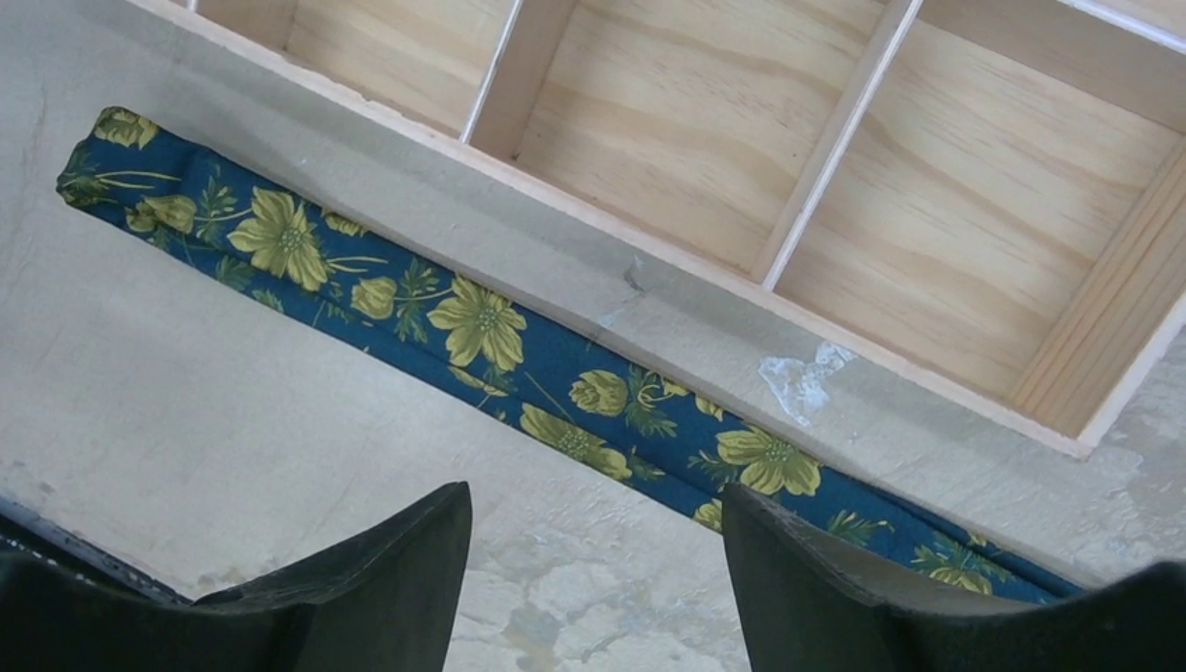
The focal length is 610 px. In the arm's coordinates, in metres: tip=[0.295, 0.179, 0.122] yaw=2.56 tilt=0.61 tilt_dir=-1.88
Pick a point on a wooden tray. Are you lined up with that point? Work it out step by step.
Wooden tray: at (908, 157)
Spot straight below the gripper: (640, 397)
Gap right in the image ≈ 0.097 m
Gap up in the image ≈ 0.093 m
Image right, in the arm's axes = (cos(yaw), sin(yaw)) = (cos(2.56), sin(2.56)) = (-0.836, 0.549)
Image up, in the arm's axes = (-sin(yaw), cos(yaw)) = (-0.549, -0.836)
Move = gap right * image right + gap up * image up = 0.097 * (-0.836, 0.549) + 0.093 * (-0.549, -0.836) = (-0.132, -0.024) m
Target = tip + move = (0.295, 0.179) + (-0.132, -0.024) = (0.163, 0.155) m
Distance to move = sqrt((-0.132)^2 + (-0.024)^2) = 0.134 m
Lined up (within 0.02 m)? 0.134 >= 0.02, so no
